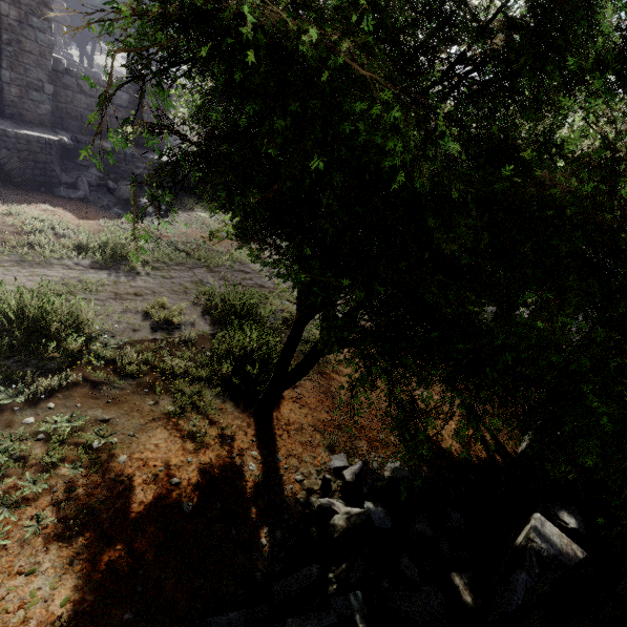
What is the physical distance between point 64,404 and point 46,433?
522mm

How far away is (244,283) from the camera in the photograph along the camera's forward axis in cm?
1100

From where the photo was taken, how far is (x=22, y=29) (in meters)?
10.2

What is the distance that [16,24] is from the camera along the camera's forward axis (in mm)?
10036

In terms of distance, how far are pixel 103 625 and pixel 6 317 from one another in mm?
5094

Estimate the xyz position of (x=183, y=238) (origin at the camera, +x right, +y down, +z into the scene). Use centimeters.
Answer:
(-468, -265, 1216)

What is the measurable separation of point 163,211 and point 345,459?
39.7ft

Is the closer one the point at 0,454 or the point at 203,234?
the point at 0,454

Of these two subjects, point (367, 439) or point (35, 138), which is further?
point (35, 138)

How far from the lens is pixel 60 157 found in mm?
12274

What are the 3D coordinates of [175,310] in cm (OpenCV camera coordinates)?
(-328, -6, 805)

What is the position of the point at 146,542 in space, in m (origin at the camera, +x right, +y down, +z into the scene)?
(-1.92, 2.63, 3.84)

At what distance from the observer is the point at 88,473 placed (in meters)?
4.25

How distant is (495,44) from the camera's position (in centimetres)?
275

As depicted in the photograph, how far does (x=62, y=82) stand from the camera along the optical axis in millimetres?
11850

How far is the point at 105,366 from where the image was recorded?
585 centimetres

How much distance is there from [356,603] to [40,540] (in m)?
3.49

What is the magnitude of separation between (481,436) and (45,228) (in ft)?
41.9

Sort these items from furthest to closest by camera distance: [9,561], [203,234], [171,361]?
[203,234]
[171,361]
[9,561]

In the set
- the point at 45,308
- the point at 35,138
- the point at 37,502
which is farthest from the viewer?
the point at 35,138

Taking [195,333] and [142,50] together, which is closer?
[142,50]

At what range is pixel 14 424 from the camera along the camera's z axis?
14.5ft

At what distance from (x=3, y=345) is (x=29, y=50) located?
428 inches
